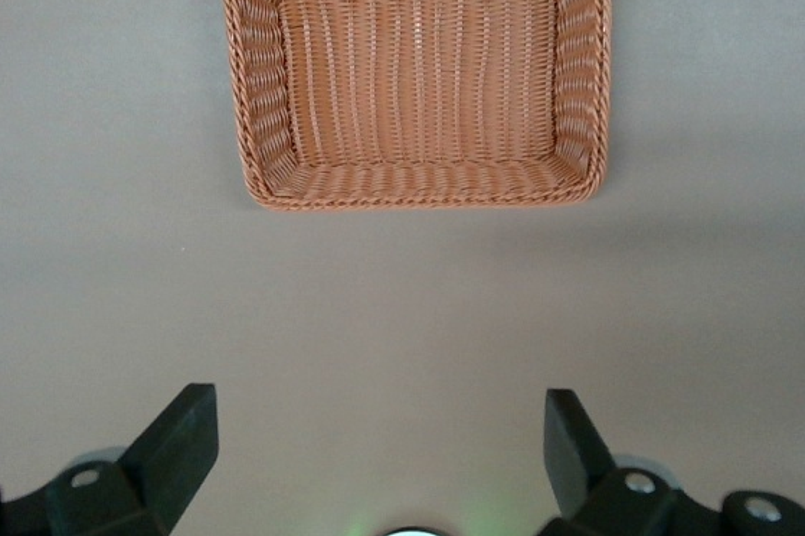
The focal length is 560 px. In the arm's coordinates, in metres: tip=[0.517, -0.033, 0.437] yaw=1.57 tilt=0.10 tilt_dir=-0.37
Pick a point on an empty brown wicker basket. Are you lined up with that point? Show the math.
Empty brown wicker basket: pixel (248, 72)
Where the gripper would land: (421, 200)
Offset right in the image ≈ -0.159 m
Offset up in the image ≈ 0.124 m
Image right, in the arm's axes = (cos(yaw), sin(yaw)) = (cos(1.57), sin(1.57)) = (0.001, 1.000)
Image up, in the arm's axes = (-sin(yaw), cos(yaw)) = (-1.000, 0.001)
Move = offset right × image right + offset up × image up = -0.159 × (0.001, 1.000) + 0.124 × (-1.000, 0.001) = (-0.124, -0.159) m
New position = tip + move = (0.517, -0.033) + (-0.124, -0.159) = (0.393, -0.192) m
Distance to move = √((-0.124)² + (-0.159)²) = 0.202 m
Lined up (within 0.02 m)? 0.202 ≥ 0.02, so no
